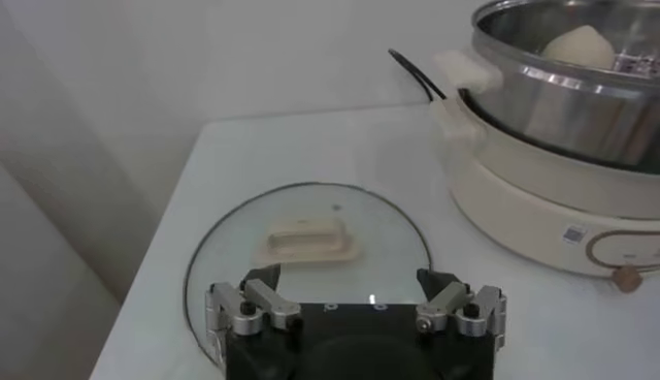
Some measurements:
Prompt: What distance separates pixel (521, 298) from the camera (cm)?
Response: roughly 35.4 centimetres

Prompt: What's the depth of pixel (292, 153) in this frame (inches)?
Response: roughly 22.2 inches

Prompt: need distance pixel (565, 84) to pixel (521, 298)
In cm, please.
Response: roughly 21.6 centimetres

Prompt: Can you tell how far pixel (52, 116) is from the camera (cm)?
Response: roughly 61.6 centimetres

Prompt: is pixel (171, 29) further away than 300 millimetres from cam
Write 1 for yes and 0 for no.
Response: 1

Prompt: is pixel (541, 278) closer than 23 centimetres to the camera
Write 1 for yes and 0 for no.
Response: 0

